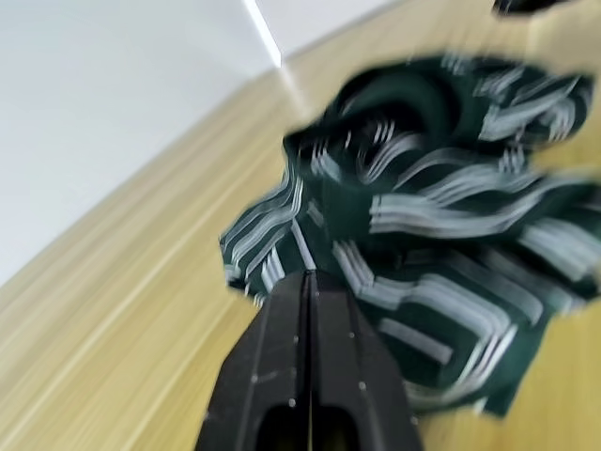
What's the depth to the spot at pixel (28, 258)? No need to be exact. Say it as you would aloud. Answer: forty-nine centimetres
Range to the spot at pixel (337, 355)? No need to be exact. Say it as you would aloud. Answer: six centimetres
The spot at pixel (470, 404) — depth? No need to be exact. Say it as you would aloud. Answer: eight centimetres
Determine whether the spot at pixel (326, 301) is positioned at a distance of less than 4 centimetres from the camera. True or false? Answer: false
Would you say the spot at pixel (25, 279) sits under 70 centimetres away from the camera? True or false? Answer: true
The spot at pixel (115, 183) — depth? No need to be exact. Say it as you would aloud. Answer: fifty-eight centimetres
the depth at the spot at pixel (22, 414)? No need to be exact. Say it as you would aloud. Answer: twenty centimetres
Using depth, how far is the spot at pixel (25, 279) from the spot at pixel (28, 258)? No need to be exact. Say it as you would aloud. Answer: six centimetres
